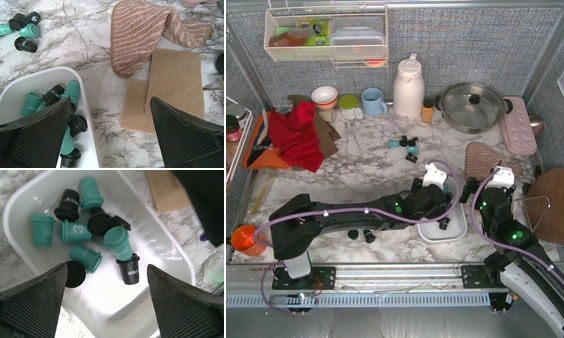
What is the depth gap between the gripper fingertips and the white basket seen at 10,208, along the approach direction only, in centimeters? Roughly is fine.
7
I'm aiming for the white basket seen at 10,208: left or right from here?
left
